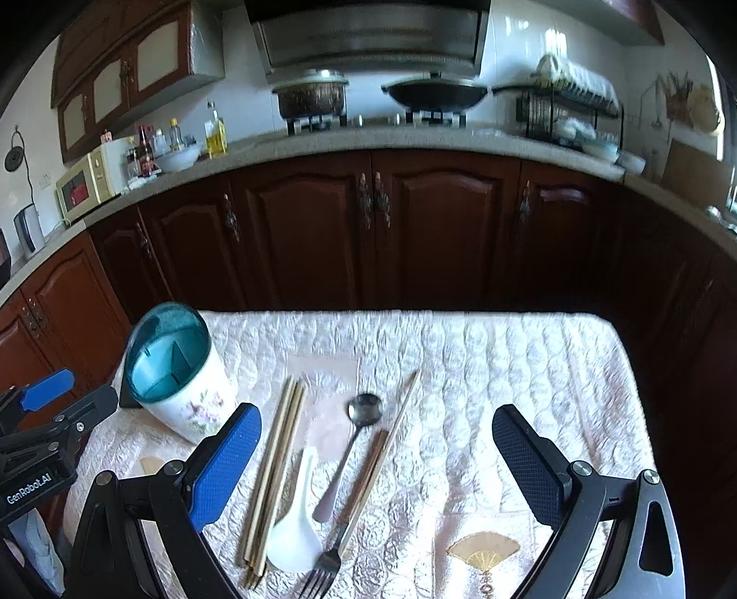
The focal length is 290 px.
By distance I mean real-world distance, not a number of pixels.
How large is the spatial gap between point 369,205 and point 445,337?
20.37 inches

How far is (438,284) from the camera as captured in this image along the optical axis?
3.030 feet

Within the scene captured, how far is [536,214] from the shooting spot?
0.75m

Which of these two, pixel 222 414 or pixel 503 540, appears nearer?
pixel 503 540

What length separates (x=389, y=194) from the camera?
2.490 feet

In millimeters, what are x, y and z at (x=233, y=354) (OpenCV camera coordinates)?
(-207, 81, 401)

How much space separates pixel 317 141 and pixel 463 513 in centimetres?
79.5

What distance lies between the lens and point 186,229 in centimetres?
81.5

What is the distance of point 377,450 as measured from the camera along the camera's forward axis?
0.29 meters

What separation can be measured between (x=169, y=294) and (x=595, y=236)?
162.3 centimetres

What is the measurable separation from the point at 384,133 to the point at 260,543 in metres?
0.82

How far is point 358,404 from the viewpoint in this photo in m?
0.34

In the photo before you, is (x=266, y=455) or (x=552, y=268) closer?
(x=266, y=455)

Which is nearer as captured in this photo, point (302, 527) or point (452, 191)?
point (302, 527)

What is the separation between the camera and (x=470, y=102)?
0.75 metres

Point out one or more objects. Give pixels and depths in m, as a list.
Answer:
- metal spoon (351,444): 0.303 m
- fork (342,532): 0.214 m
- single chopstick (392,436): 0.303 m
- white ceramic spoon (295,523): 0.222 m

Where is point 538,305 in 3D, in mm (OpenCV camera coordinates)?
(636, 9, 944)

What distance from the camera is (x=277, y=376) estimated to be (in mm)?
385
